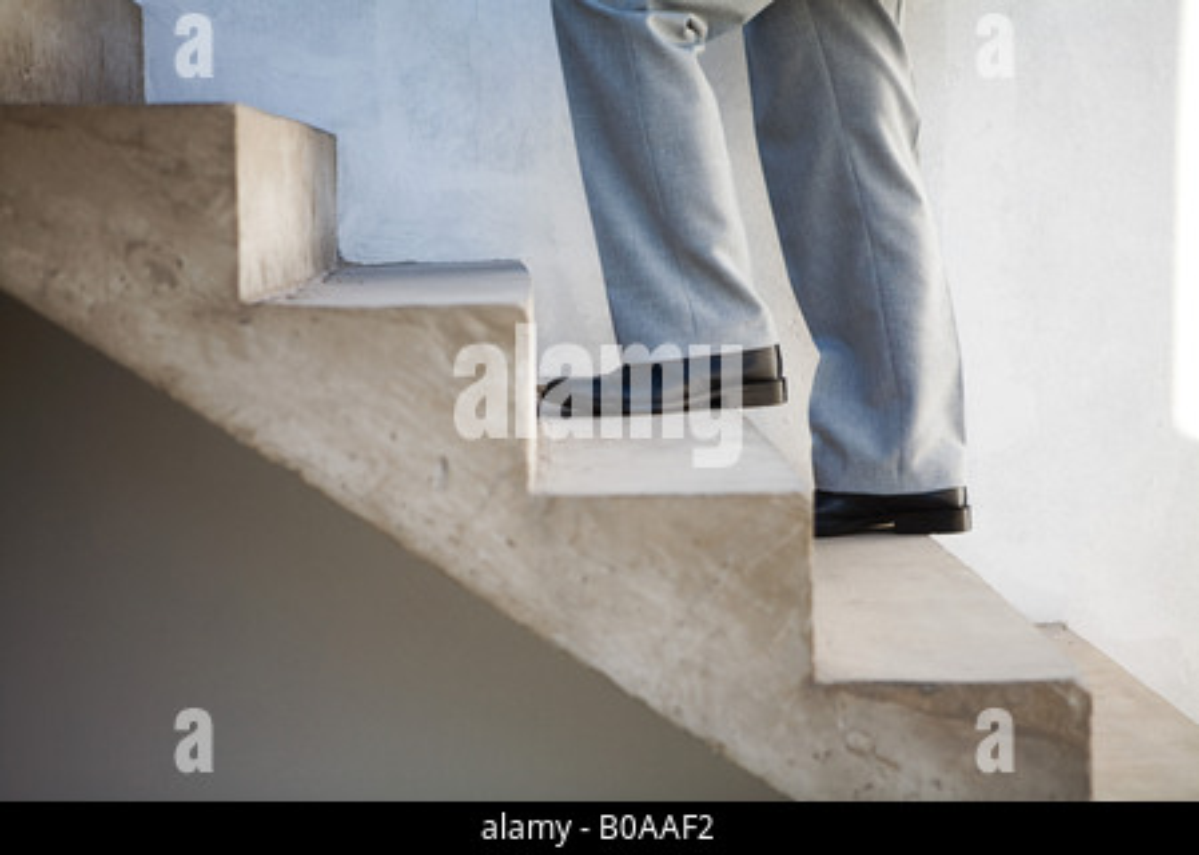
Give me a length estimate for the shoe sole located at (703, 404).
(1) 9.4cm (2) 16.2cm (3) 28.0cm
(3)
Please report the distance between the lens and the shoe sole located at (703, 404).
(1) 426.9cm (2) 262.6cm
(2)
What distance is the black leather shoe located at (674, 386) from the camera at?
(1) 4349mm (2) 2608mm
(2)
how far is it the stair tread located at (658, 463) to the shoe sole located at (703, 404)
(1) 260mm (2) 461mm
(1)
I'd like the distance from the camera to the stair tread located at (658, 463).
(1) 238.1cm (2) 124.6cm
(1)
